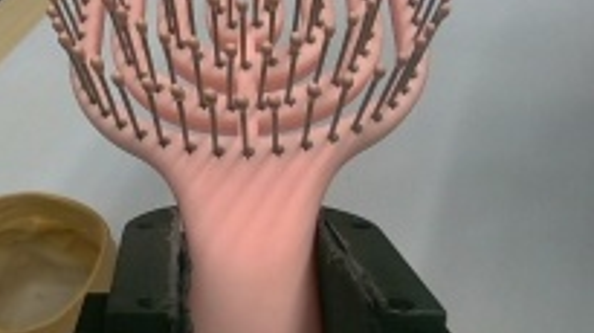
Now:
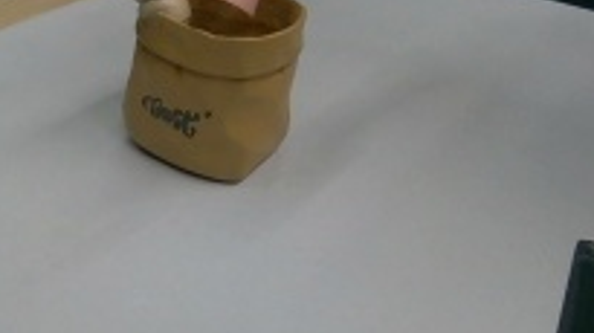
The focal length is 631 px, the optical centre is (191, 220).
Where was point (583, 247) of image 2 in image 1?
on the gripper
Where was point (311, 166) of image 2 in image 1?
out of view
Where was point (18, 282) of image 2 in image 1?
out of view
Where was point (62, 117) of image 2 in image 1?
out of view
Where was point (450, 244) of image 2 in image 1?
out of view
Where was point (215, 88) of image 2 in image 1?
out of view
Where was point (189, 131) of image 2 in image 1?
out of view
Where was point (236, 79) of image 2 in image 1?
out of view
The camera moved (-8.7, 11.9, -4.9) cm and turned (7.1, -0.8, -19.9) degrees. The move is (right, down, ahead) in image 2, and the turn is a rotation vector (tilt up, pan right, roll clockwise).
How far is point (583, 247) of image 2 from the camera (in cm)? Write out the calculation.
In image 1: it moves with the camera, so can't triangulate
Depth ≈ 8.3 cm
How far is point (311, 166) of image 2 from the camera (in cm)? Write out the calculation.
In image 1: out of view, so can't triangulate
Depth ≈ 33.3 cm
